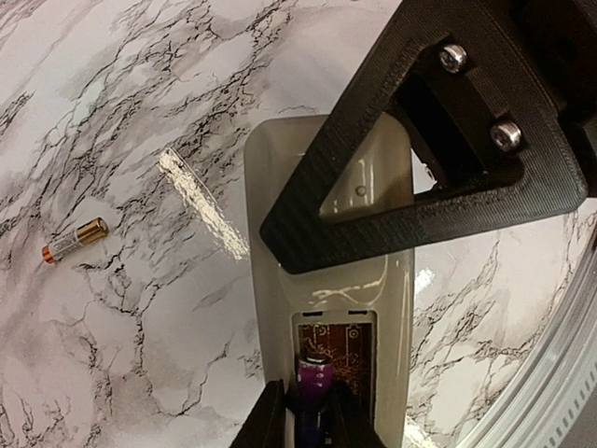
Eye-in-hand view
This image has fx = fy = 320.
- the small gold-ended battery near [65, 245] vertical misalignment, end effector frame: 23 millimeters up
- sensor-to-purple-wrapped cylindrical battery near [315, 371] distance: 84 millimeters
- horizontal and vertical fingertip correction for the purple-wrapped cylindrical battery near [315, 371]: 2 millimeters right; 15 millimeters up
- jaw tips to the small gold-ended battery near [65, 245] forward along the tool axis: 58 millimeters
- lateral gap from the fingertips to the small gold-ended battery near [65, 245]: 131 millimeters left
